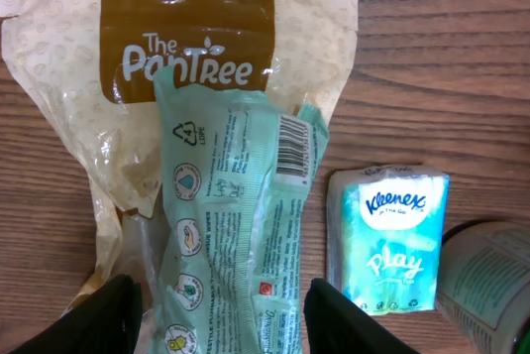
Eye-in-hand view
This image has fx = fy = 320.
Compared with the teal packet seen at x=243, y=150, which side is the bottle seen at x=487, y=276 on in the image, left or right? right
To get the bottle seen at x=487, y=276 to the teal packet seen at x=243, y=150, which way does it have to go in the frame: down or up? up
